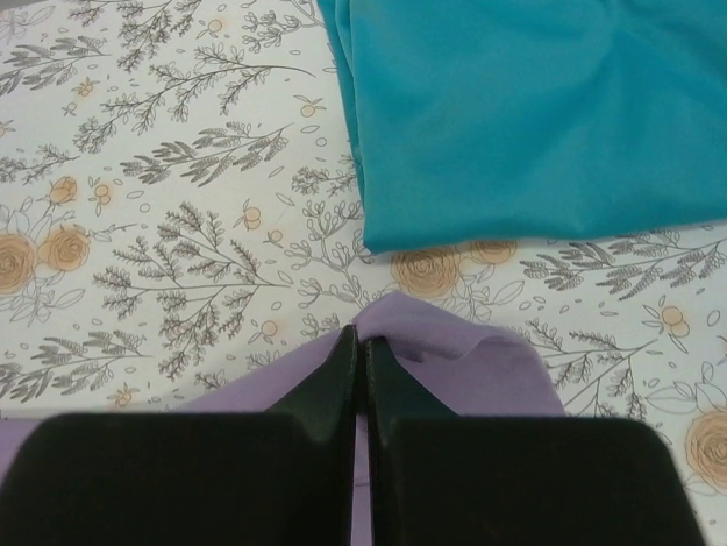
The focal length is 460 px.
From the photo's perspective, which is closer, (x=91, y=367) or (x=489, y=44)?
(x=489, y=44)

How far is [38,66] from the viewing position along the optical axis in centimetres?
30.8

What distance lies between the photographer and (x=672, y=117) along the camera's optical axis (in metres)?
0.232

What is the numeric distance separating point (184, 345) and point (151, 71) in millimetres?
180

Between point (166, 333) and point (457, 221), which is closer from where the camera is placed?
point (457, 221)

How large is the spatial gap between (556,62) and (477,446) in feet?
0.839

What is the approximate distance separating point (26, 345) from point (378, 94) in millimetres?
255

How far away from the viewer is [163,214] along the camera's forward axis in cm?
28.1

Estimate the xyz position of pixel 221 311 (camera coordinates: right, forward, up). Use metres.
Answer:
(-0.083, 0.268, -0.023)

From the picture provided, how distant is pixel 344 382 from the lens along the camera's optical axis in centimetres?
9.6

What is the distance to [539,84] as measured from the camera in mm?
234

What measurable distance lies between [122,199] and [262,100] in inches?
4.22

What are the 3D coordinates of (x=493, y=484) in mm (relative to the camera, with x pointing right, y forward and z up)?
(9, 30, -14)

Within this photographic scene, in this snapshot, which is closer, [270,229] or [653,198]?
[653,198]

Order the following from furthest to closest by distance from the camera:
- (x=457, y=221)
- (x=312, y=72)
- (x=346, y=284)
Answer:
(x=312, y=72), (x=346, y=284), (x=457, y=221)

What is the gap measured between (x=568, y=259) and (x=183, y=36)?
0.922 ft

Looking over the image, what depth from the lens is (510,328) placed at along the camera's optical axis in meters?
0.250

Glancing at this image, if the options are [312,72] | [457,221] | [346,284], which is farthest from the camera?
[312,72]

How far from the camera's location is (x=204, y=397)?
0.840ft

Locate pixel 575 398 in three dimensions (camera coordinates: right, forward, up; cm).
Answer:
(11.4, 24.3, -6.8)

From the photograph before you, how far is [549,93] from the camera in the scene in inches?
9.18

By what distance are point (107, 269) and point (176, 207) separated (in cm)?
5.6

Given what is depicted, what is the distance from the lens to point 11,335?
27.7cm
